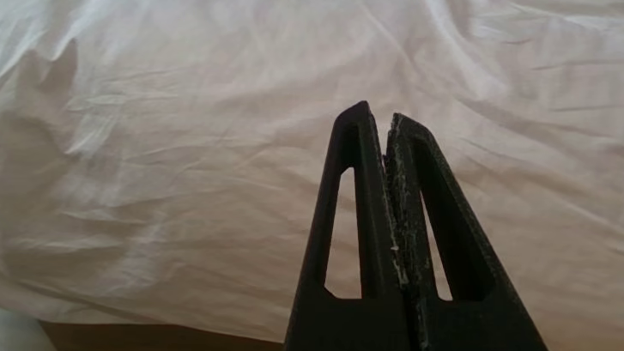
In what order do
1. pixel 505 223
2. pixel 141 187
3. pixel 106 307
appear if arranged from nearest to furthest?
pixel 505 223 < pixel 141 187 < pixel 106 307

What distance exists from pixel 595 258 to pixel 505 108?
11.9cm

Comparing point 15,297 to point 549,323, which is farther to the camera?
point 15,297

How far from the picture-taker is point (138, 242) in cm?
46.1

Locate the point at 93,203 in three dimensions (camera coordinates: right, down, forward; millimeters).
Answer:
(-173, 22, 457)

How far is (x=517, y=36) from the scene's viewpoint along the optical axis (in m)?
0.421

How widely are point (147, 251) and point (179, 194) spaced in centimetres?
7.0

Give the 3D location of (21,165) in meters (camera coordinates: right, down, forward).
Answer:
(-0.227, -0.008, 0.453)

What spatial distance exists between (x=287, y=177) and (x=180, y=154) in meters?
0.083

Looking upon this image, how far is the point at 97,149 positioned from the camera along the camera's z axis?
434 mm

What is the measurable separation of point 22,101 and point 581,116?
0.408 m

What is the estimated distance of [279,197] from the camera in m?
0.396

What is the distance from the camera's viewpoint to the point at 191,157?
409mm

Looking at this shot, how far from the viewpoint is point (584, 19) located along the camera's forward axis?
1.409 ft

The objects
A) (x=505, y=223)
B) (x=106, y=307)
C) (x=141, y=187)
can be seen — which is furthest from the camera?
(x=106, y=307)

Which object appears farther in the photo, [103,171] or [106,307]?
[106,307]

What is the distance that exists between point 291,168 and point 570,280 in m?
0.205

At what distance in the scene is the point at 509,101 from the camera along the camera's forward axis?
39.5 centimetres

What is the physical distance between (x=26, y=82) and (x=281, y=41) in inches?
7.54

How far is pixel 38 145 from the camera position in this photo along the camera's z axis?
17.40 inches

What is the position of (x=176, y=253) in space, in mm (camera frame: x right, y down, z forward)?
(-106, 61, 450)

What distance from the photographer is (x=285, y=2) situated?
17.53 inches

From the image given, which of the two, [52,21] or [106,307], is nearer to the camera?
[52,21]
